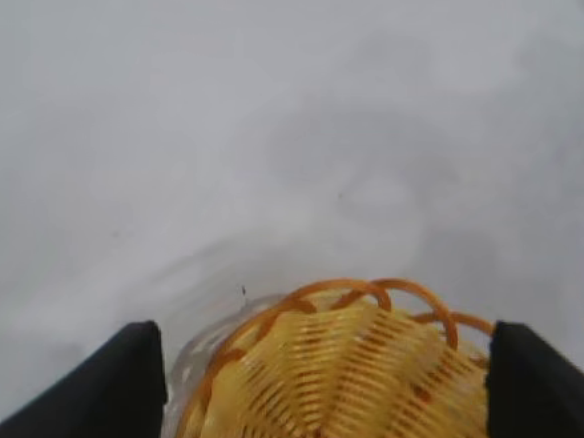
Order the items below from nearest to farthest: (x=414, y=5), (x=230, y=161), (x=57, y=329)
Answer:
(x=57, y=329)
(x=230, y=161)
(x=414, y=5)

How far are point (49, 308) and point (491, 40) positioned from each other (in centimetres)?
23.7

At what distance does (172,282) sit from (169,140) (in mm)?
57

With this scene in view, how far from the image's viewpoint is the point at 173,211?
0.269 metres

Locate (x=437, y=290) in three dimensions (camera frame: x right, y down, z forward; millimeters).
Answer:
(61, 30, 285)

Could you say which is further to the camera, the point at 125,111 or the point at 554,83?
the point at 554,83

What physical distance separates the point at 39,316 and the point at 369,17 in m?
0.194

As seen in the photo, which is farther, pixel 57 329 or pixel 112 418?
pixel 57 329

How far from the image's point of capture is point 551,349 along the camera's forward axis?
0.344 feet

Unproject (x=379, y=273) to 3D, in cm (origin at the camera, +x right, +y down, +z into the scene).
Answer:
(3.7, 2.3, 28.6)

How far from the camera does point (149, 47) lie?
0.934ft

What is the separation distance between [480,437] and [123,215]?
0.501ft

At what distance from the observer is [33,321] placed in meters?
0.245

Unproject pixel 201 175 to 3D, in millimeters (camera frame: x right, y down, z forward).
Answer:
(-36, -18, 277)

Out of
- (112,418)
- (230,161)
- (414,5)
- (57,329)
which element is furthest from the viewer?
(414,5)

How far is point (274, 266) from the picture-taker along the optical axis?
27.5 centimetres

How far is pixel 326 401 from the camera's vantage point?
22.9 cm

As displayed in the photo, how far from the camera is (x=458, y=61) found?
32.8 centimetres

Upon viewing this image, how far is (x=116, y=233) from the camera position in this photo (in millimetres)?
261

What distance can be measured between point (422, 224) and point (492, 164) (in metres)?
0.048

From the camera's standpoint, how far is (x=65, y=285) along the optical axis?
25.1 centimetres

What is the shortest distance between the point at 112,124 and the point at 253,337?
108 mm

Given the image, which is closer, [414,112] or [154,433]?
[154,433]
